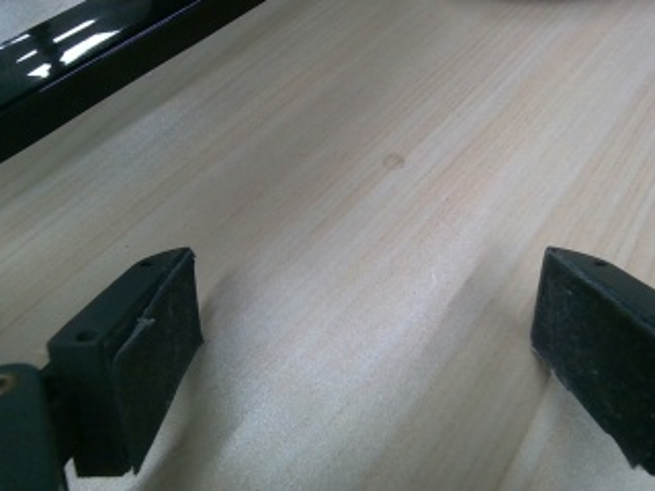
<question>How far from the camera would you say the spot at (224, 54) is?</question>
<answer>0.149m</answer>
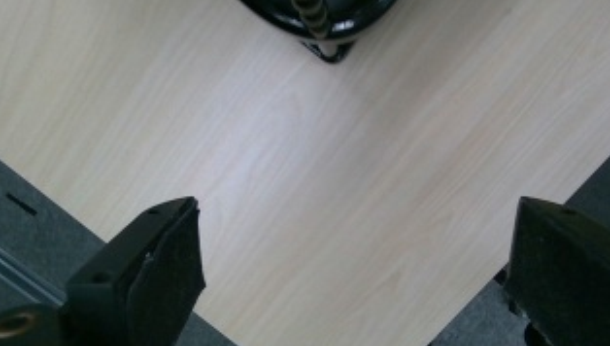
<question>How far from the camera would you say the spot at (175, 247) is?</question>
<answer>0.085m</answer>
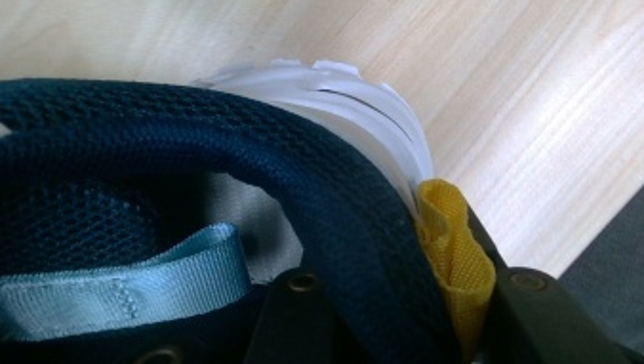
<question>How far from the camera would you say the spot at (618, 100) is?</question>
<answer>0.188m</answer>
